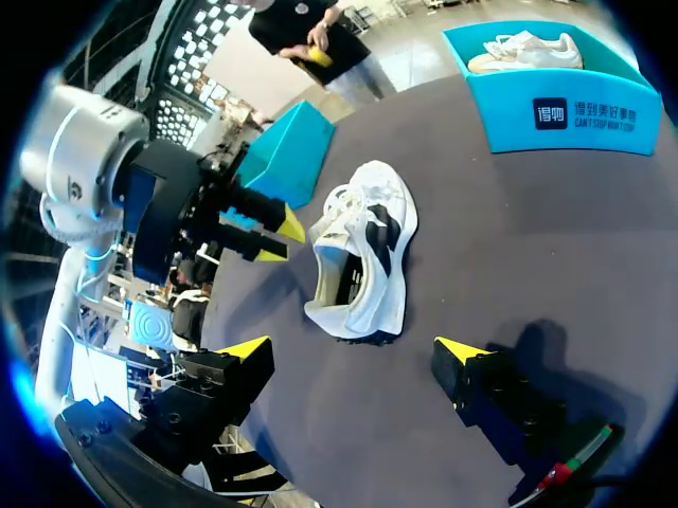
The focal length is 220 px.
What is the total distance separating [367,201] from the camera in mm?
286

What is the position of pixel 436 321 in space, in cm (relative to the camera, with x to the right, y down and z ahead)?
(10.3, 7.6, 25.6)

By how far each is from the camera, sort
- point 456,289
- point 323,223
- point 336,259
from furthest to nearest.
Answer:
1. point 336,259
2. point 323,223
3. point 456,289

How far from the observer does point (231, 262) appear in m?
0.739

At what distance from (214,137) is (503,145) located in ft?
22.964

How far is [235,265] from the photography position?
0.705m

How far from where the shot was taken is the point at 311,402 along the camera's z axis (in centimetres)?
32.1

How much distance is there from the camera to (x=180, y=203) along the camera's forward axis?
116 mm

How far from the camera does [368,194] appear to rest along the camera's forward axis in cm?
29.0

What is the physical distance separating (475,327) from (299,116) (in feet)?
1.999

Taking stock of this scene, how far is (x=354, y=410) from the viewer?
10.77 inches

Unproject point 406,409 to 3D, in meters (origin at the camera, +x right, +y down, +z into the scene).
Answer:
(0.067, 0.190, 0.233)

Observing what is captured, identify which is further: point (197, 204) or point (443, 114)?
point (443, 114)

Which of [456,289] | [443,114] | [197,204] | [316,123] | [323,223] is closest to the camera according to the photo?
[197,204]

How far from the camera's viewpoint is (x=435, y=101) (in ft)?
1.269

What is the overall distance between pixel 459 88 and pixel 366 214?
1.377ft

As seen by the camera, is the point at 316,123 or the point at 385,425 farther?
the point at 316,123

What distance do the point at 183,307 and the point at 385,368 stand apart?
1.643 meters

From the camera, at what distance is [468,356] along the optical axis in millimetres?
78

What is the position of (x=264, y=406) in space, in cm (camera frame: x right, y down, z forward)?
(-19.9, 32.7, 38.8)

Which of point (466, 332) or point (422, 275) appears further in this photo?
point (422, 275)

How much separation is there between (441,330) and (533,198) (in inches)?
8.53

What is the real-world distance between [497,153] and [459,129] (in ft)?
0.324
